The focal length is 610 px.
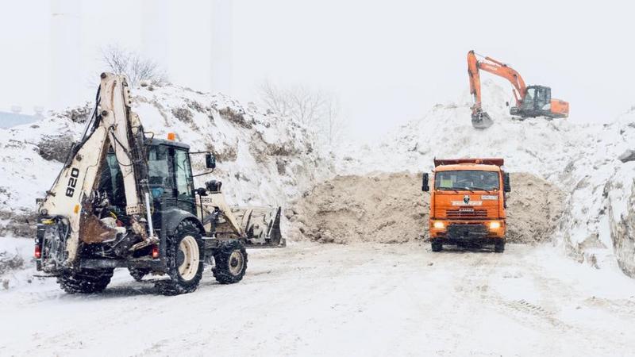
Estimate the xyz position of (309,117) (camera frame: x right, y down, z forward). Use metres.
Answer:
(-0.69, -5.59, 55.69)

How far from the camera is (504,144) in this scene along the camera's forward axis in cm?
3516

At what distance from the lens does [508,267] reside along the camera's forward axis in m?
14.2

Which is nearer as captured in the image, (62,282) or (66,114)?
(62,282)

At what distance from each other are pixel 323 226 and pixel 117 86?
13.5 m

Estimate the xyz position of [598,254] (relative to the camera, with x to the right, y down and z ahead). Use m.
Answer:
(6.01, 1.62, 13.09)

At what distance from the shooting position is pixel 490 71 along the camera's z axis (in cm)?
3741

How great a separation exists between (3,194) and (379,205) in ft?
45.1

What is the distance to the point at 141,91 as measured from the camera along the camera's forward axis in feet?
67.5

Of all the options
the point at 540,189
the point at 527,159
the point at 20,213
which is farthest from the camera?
the point at 527,159

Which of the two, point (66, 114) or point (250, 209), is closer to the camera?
point (250, 209)

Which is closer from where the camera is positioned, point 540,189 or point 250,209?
point 250,209

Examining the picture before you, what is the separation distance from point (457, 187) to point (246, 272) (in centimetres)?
721

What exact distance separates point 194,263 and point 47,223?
2474 mm

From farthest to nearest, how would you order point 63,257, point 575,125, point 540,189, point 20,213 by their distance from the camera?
point 575,125 > point 540,189 > point 20,213 > point 63,257

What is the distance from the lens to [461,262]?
1523cm

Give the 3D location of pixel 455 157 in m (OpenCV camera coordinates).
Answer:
(7.87, -1.20, 35.00)

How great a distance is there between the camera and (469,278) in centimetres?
1216

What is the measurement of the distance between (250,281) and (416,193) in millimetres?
12730

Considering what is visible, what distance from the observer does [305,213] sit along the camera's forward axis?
23.2m

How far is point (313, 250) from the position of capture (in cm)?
1900

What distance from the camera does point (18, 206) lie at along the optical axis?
12750 mm

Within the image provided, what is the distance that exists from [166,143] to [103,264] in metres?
2.39
